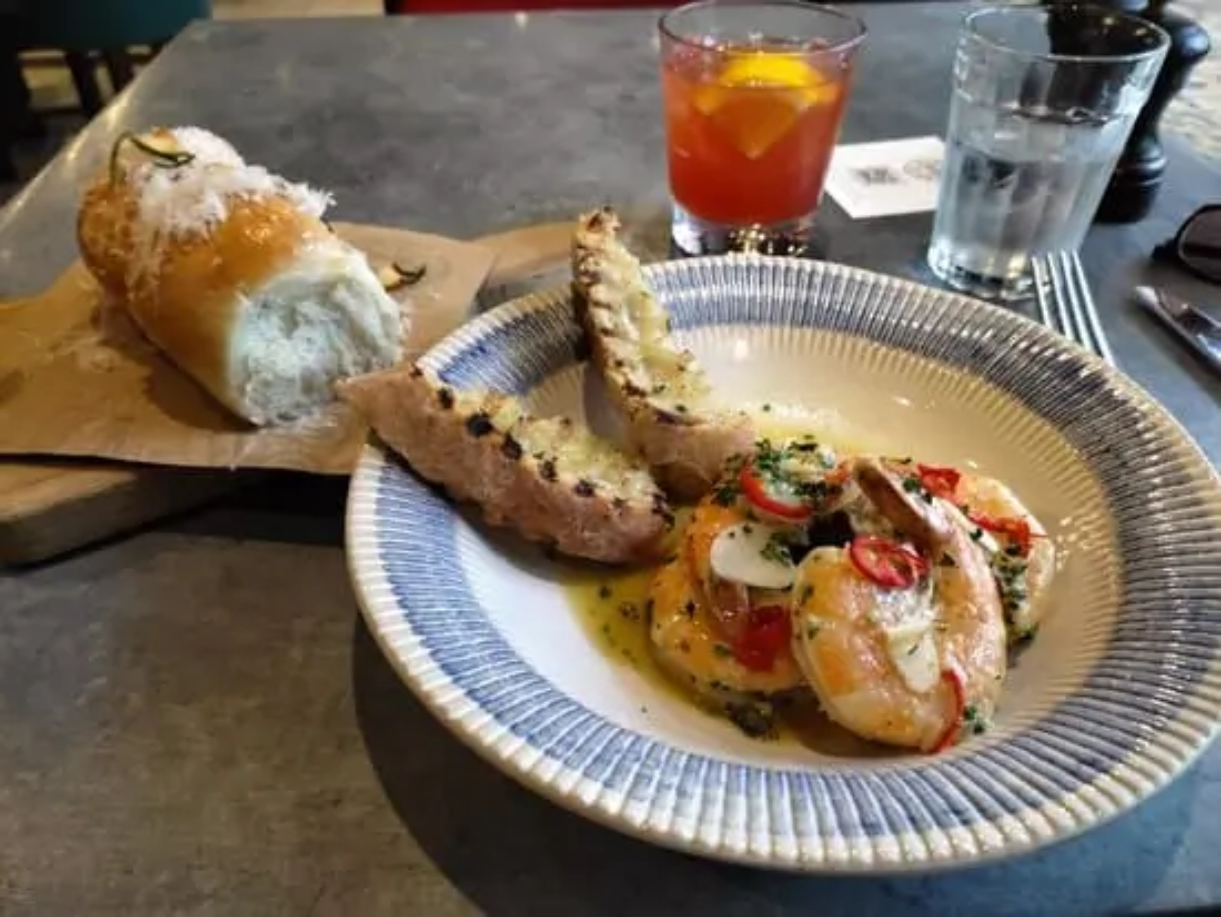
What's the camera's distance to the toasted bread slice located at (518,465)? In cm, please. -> The depth is 55.1 centimeters.
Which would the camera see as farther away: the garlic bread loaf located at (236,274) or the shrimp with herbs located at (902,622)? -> The garlic bread loaf is further.
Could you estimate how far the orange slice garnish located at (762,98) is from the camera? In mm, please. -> Approximately 718 millimeters.
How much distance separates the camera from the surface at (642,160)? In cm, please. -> About 85.0 centimeters.
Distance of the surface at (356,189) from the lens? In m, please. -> About 0.820 meters.
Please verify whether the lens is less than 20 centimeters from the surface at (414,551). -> no
